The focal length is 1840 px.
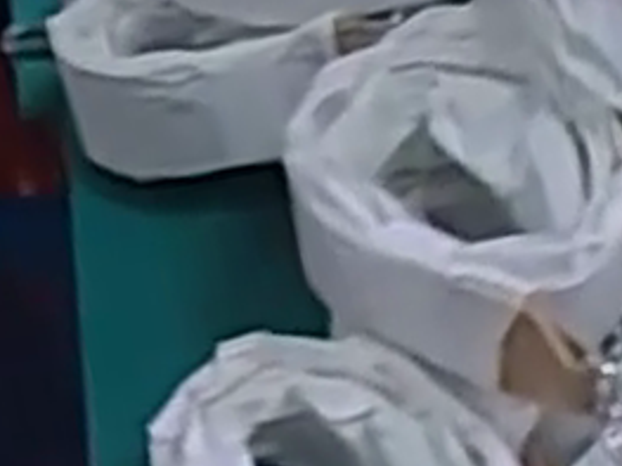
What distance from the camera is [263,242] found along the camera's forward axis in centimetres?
63.0

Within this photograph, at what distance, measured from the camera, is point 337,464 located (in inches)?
21.14

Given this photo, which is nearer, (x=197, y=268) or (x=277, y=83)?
(x=277, y=83)

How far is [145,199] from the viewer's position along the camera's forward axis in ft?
2.069

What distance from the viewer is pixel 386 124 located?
541 mm

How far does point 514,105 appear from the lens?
1.767 feet

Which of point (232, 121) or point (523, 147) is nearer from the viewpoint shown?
point (523, 147)

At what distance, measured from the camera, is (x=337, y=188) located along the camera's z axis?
512 millimetres

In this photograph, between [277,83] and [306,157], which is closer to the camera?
[306,157]

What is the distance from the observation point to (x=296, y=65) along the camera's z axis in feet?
1.898

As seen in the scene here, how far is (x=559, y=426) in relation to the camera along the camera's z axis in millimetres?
524

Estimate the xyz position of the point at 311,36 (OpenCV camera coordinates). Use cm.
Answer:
(0.0, -6.1, 57.5)

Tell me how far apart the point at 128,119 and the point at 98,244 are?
0.063 metres

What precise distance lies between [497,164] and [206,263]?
139 millimetres

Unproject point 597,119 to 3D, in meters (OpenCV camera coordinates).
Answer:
(0.082, -0.032, 0.524)

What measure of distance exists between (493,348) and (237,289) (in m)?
0.159

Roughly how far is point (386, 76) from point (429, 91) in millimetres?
13

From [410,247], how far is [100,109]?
153 mm

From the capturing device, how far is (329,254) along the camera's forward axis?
20.20 inches

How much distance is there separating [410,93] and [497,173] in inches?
1.38

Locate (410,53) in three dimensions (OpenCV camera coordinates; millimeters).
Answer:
(29, -53, 545)

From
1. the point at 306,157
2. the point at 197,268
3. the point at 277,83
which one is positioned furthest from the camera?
the point at 197,268

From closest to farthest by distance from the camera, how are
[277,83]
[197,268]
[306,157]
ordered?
[306,157], [277,83], [197,268]
